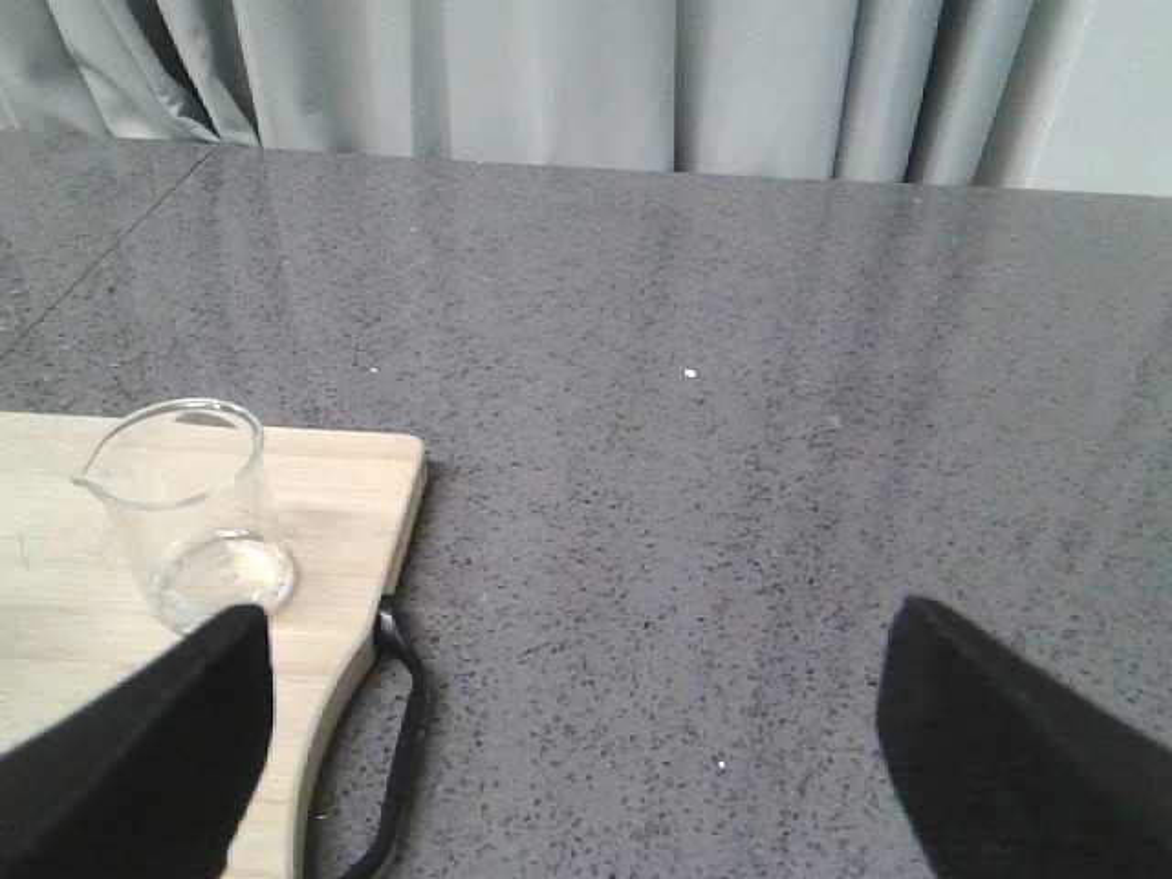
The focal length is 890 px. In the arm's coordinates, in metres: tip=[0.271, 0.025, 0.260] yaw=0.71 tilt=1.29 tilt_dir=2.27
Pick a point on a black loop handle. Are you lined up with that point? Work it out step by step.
Black loop handle: at (392, 641)
Spot straight below the gripper: below the picture
Offset right in the picture ≈ -0.058 m
Offset up in the picture ≈ 0.116 m
Picture right, in the arm's axes = (cos(yaw), sin(yaw)) = (cos(0.71), sin(0.71)) = (0.758, 0.652)
Picture up, in the arm's axes = (-sin(yaw), cos(yaw)) = (-0.652, 0.758)
Move = offset right × picture right + offset up × picture up = -0.058 × (0.758, 0.652) + 0.116 × (-0.652, 0.758) = (-0.120, 0.050) m
Target = tip + move = (0.271, 0.025) + (-0.120, 0.050) = (0.151, 0.075) m
Distance to move = √((-0.120)² + 0.050²) = 0.130 m
Lined up (within 0.02 m)? 0.130 ≥ 0.02, so no
